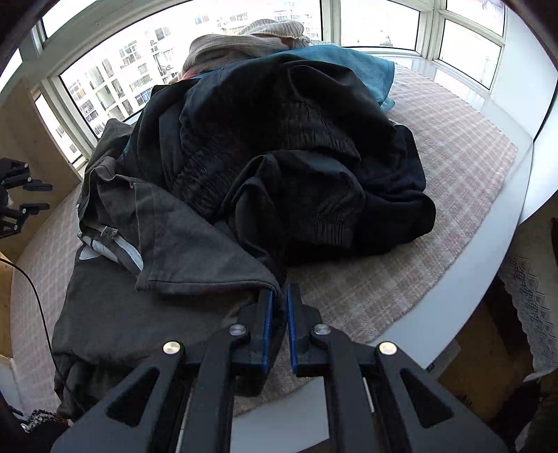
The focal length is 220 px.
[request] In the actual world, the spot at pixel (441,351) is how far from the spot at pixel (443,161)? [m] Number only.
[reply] 0.302
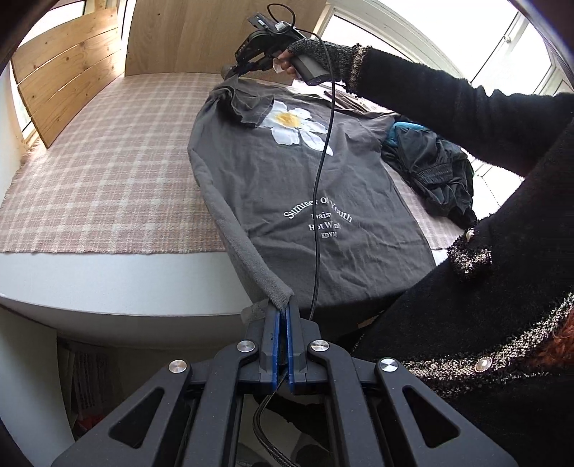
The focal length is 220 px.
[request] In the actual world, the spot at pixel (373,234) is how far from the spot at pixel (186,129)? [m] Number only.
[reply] 0.373
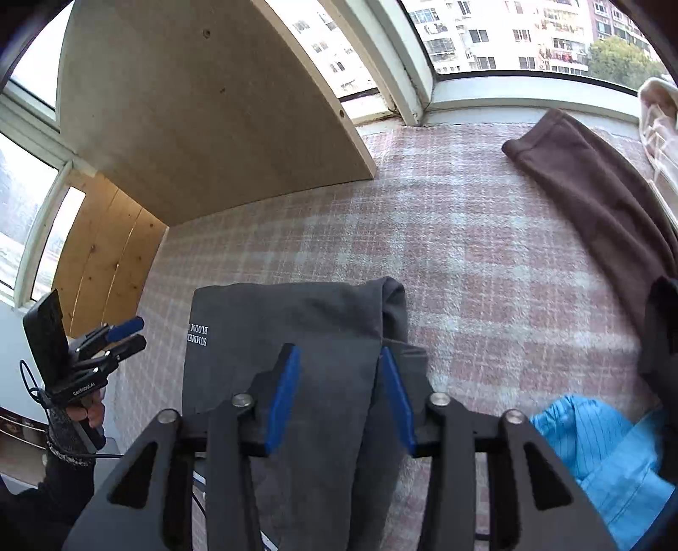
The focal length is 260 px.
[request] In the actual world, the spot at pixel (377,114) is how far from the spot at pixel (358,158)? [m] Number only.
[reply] 0.091
